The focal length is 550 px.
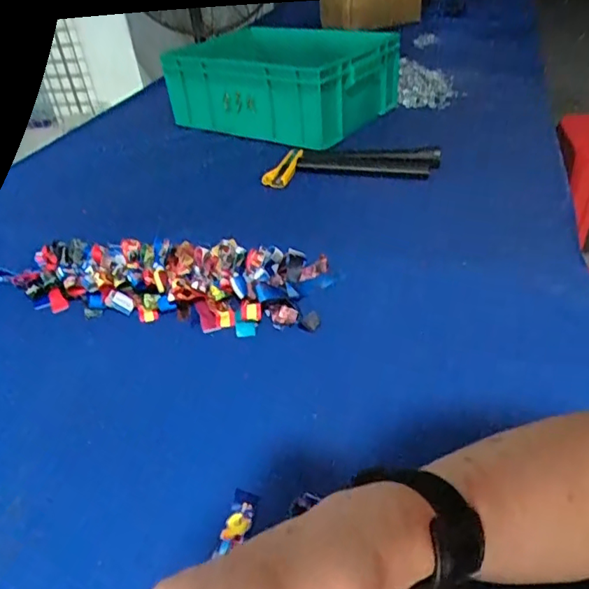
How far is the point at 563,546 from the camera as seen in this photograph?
0.31 m

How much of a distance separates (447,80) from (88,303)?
2.950 feet

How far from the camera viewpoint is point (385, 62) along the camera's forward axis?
3.230ft

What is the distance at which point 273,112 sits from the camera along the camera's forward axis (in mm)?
1017

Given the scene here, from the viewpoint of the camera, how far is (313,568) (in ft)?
0.72

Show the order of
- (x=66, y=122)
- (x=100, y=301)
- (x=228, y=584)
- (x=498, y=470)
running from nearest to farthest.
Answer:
(x=228, y=584) < (x=498, y=470) < (x=100, y=301) < (x=66, y=122)

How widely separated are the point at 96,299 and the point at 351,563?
0.52m

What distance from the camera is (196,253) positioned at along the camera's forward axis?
2.203 ft

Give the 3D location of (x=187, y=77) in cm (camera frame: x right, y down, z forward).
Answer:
(-21.1, -42.5, 107.9)

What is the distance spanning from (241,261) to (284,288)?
0.233 ft

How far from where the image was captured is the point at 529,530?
0.29 meters

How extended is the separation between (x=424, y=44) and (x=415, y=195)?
69.0cm

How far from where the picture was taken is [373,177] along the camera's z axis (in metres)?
0.89

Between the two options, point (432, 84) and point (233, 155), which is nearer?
point (233, 155)

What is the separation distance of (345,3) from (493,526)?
1.71 meters

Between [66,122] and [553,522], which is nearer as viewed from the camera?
[553,522]

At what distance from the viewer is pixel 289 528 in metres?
0.25

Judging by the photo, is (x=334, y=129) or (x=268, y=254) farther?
(x=334, y=129)

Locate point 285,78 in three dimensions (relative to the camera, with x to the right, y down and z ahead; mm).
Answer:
(-15, -372, 948)

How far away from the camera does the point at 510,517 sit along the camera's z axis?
0.28 m

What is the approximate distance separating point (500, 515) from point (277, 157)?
831 mm

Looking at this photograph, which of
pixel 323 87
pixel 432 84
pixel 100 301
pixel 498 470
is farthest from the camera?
pixel 432 84

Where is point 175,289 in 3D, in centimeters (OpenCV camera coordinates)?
(-13.2, -0.5, 61.4)
